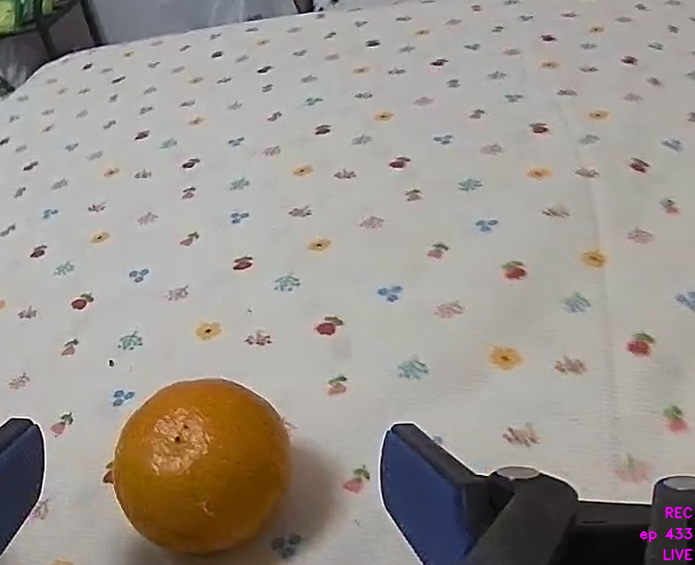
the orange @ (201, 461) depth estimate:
15 cm.
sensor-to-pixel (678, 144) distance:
26 cm.
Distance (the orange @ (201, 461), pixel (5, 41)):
173 cm.
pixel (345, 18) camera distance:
41 cm.
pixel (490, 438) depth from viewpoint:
18 cm.
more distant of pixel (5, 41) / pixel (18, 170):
Pixel (5, 41).
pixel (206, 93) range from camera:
37 cm.
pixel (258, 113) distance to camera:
34 cm.
